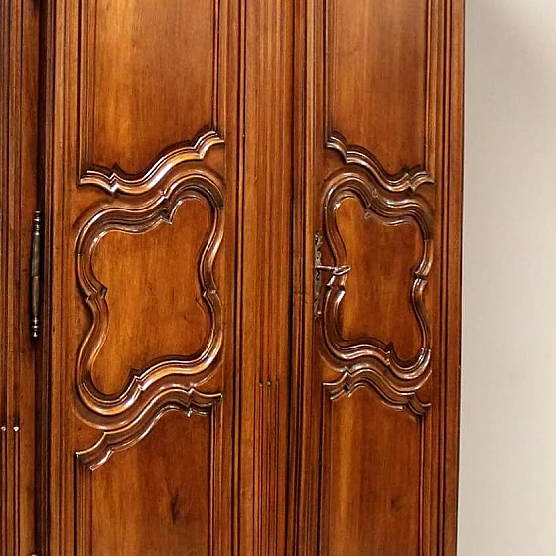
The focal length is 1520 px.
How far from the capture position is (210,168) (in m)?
2.84

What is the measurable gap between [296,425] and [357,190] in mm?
505

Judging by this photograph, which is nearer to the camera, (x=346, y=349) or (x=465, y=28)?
(x=346, y=349)

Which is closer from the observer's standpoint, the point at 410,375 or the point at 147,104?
the point at 147,104

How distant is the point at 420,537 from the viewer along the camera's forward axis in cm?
340

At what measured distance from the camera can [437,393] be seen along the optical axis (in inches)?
135

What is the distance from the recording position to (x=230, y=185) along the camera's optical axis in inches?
113

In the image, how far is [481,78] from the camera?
13.4ft

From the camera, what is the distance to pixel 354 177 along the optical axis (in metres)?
3.14

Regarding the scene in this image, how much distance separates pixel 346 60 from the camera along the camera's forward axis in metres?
3.10

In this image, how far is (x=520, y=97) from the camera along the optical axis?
4142 millimetres

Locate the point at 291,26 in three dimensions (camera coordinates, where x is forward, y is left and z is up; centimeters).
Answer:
(297, -3, 49)

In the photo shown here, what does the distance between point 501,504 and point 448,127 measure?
126 centimetres

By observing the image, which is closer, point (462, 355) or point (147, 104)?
point (147, 104)

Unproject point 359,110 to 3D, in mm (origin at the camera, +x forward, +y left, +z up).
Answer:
(3150, -168, 344)

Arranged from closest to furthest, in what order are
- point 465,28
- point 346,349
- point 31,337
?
1. point 31,337
2. point 346,349
3. point 465,28

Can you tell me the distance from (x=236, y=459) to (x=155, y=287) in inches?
15.5

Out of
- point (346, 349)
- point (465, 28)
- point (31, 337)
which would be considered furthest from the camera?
point (465, 28)

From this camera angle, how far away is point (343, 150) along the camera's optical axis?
3.10 m

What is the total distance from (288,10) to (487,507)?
68.9 inches

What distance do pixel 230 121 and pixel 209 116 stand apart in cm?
5

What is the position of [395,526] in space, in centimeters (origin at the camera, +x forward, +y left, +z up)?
(333, -25, -54)

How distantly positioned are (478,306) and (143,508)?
156 centimetres
